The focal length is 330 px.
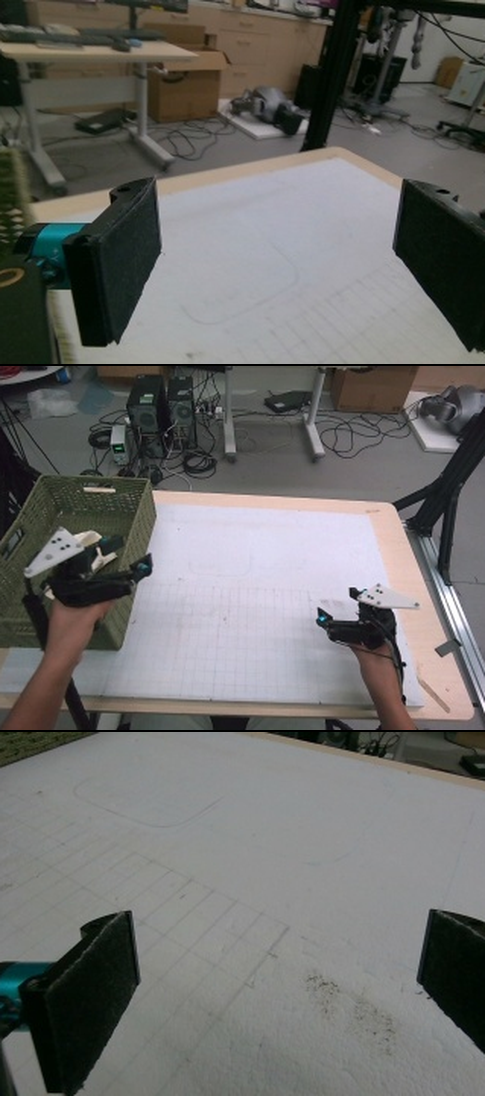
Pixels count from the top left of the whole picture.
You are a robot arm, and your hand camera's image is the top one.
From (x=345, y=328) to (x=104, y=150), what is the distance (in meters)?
1.913

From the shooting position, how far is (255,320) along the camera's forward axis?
0.326 m

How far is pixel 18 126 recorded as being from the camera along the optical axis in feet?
6.689

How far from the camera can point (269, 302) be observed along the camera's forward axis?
34.8cm

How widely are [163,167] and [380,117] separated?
2.578 meters

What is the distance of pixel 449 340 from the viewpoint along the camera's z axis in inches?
13.25

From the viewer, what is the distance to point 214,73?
2.510m

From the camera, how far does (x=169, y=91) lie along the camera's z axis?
2.379m

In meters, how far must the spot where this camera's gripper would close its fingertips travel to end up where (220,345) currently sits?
0.235

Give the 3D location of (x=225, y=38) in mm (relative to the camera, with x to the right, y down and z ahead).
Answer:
(-144, -1193, 2735)

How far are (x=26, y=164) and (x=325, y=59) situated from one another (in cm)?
157.3

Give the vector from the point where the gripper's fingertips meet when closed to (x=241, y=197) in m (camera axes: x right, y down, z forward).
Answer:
(-0.012, 0.018, 0.408)

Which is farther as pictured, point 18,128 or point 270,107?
point 270,107

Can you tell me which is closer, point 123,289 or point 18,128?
point 123,289

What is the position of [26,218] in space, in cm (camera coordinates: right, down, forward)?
(-15.8, 2.7, 24.1)

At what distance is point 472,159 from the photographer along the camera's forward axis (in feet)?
9.129

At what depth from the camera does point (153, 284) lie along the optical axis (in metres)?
0.349

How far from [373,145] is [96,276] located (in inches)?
115.78

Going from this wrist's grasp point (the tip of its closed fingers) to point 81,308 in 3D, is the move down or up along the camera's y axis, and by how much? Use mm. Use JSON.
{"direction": "down", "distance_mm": 18}

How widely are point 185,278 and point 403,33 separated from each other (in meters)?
4.658

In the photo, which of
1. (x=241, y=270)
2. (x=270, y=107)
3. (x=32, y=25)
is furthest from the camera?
(x=270, y=107)

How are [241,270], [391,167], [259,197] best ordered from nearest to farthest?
1. [241,270]
2. [259,197]
3. [391,167]

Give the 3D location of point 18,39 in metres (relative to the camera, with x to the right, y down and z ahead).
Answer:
(-0.881, -0.559, 1.296)

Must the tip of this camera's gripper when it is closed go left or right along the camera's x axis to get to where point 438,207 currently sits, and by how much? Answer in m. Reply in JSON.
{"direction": "right", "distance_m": 0.038}

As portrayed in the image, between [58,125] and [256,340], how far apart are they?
2312mm

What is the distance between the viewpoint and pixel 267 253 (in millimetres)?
414

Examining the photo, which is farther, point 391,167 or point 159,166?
point 391,167
